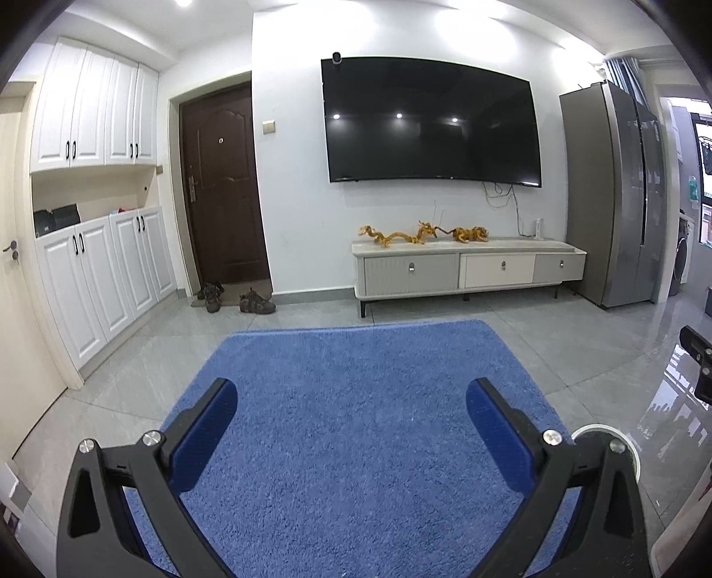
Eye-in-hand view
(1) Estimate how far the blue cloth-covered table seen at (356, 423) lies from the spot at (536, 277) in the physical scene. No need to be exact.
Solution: About 1.8 metres.
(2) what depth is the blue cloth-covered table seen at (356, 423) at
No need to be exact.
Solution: 0.3 metres, roughly.
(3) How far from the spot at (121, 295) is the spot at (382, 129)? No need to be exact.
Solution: Roughly 2.2 metres in a straight line.
